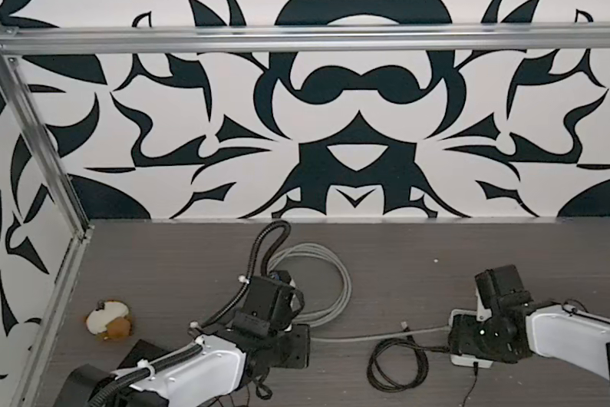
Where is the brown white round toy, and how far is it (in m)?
(112, 321), 1.044 m
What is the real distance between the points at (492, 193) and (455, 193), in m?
0.08
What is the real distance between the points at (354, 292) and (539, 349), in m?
0.44
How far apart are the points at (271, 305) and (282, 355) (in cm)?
10.8
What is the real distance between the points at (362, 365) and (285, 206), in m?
0.42
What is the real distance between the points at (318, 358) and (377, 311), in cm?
14.8
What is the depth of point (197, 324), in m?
0.74
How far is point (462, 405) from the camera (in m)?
0.96
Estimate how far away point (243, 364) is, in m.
0.68
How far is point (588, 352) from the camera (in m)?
0.64
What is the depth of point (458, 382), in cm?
99.5
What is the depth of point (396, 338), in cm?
103.5
